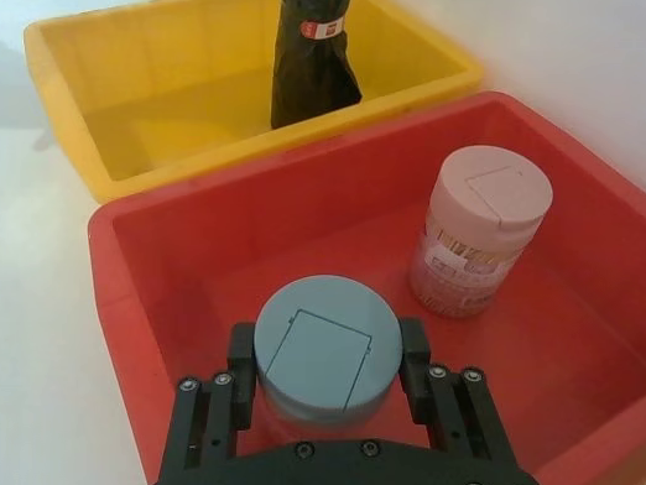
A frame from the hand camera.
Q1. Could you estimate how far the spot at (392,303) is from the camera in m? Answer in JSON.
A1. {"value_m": 0.264}

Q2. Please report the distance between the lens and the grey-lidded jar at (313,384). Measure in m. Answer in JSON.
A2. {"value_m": 0.158}

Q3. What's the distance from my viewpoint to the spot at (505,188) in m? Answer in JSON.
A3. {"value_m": 0.212}

